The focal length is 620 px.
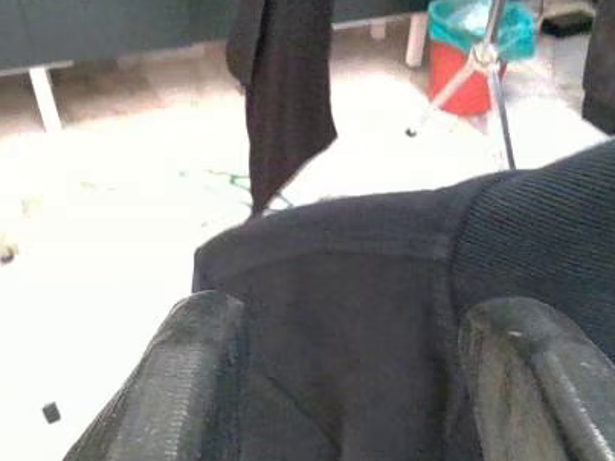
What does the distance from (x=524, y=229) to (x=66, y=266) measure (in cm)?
108.5

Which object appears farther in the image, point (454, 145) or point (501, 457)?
point (454, 145)

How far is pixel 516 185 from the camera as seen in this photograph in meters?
0.138

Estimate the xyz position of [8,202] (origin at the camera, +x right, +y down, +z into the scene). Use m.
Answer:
(-0.594, -0.055, 1.232)

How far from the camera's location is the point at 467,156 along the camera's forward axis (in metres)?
1.403

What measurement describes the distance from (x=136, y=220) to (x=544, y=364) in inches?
46.81

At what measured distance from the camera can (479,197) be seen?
14.5 centimetres

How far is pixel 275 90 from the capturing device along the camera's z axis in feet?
3.333

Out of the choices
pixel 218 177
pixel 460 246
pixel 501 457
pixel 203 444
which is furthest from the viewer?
pixel 218 177

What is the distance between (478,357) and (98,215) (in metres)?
1.199

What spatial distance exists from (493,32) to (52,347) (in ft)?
3.183

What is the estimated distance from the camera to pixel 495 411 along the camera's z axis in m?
0.083

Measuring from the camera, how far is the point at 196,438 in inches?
2.35

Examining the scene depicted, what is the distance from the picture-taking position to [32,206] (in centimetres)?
122.6

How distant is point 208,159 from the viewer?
1.366m

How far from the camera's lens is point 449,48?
4.840 ft

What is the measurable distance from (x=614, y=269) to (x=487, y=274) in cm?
2.7

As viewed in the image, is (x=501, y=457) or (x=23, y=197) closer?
(x=501, y=457)

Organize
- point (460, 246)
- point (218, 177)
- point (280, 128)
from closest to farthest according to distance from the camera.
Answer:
point (460, 246) → point (280, 128) → point (218, 177)

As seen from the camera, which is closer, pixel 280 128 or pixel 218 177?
pixel 280 128

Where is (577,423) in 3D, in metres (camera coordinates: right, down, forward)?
(0.028, 0.020, 0.062)

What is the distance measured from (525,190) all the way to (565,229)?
13mm

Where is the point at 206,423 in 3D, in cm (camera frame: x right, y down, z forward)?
(-1.0, 2.0, 6.2)
